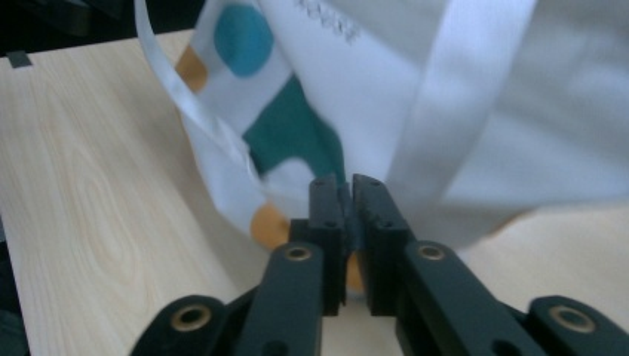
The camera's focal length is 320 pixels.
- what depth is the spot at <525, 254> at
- It's 31.4 cm away.
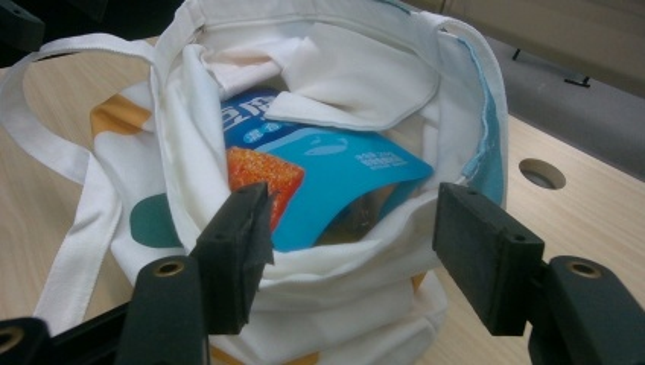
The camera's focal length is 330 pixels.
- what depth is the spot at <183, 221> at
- It's 15.9 cm away.
